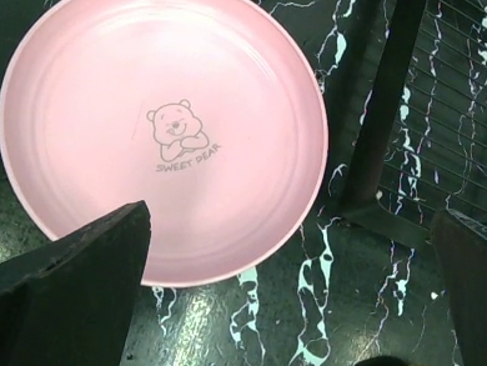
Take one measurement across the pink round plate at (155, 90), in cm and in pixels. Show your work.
True span ≈ 19.6 cm
Edge pixels: (16, 53), (314, 199)
Span in the image = √((314 - 16)² + (199 - 53)²) = 332 px
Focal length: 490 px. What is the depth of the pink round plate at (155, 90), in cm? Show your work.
Distance = focal length × true span / span in the image = 490 × 19.6 / 332 = 28.9 cm
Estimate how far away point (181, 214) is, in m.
0.31
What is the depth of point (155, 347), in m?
0.29
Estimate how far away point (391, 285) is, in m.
0.37
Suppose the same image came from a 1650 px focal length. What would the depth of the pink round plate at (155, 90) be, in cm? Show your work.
Distance = focal length × true span / span in the image = 1650 × 19.6 / 332 = 97.4 cm
